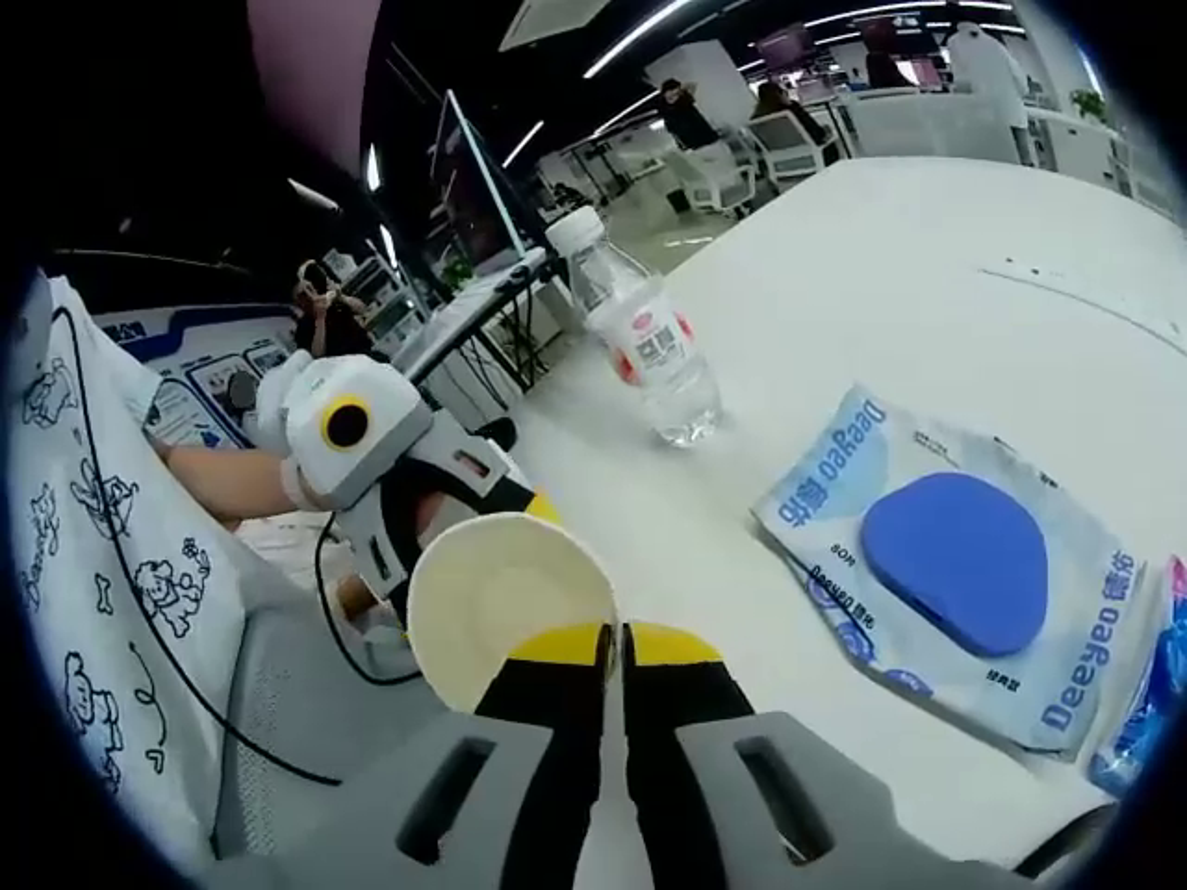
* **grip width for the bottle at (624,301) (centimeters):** 5
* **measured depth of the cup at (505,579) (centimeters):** 13
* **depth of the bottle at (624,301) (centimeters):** 21
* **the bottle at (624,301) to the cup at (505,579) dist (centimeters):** 16
